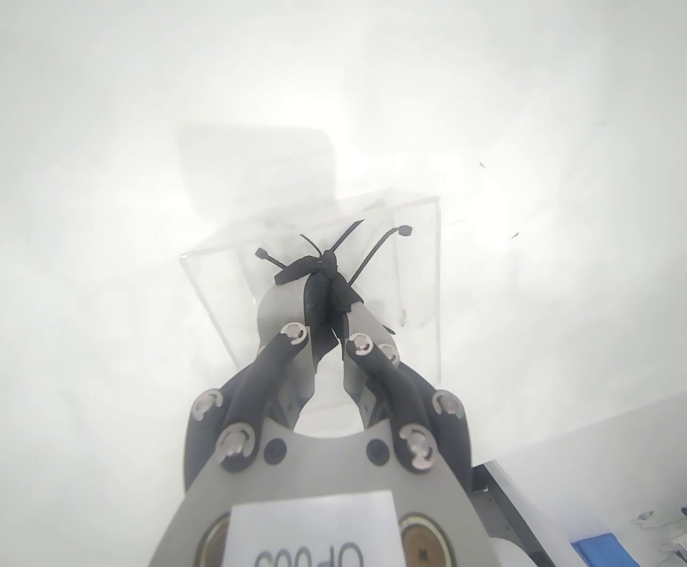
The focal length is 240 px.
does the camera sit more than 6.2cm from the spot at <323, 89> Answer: yes
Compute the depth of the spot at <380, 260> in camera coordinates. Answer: 13.6cm
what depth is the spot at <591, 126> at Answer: 11.8cm
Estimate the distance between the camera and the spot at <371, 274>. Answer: 13.9cm
